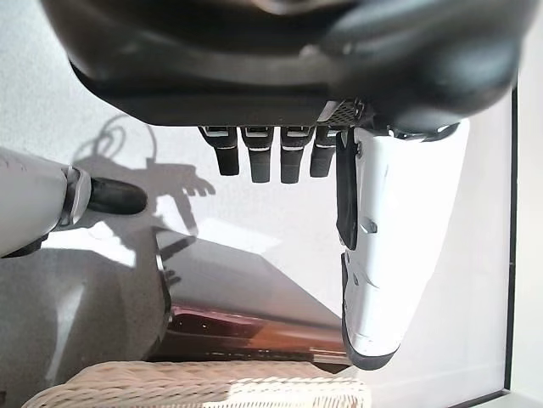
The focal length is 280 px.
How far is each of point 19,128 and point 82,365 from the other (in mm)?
435

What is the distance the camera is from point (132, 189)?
1.873ft

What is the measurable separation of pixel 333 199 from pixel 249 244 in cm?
29.5

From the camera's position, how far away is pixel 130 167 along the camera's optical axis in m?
0.591

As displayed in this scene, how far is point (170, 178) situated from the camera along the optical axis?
2.070 ft

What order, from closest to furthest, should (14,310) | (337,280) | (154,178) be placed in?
1. (14,310)
2. (154,178)
3. (337,280)

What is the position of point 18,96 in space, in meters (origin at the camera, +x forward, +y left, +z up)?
(0.503, 0.475, 0.187)

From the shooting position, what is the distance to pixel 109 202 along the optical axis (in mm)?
535

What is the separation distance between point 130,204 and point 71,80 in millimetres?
266

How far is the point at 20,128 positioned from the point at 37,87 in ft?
0.278

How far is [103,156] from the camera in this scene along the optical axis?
22.38 inches

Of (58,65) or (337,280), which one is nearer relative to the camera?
(58,65)

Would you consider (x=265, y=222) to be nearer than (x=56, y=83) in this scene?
No

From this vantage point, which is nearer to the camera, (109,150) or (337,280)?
(109,150)

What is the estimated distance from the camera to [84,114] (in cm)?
55.3

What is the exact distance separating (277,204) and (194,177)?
0.231 metres

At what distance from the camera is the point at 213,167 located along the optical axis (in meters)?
0.675

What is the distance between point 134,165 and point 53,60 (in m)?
0.236

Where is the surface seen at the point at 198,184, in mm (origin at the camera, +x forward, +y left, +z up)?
(660, 191, 37)

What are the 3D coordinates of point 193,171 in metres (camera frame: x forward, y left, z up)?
(0.654, 0.201, 0.067)

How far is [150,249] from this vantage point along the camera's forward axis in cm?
56.4

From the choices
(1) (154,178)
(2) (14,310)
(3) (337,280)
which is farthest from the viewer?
(3) (337,280)

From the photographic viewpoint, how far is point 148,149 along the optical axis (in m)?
0.608
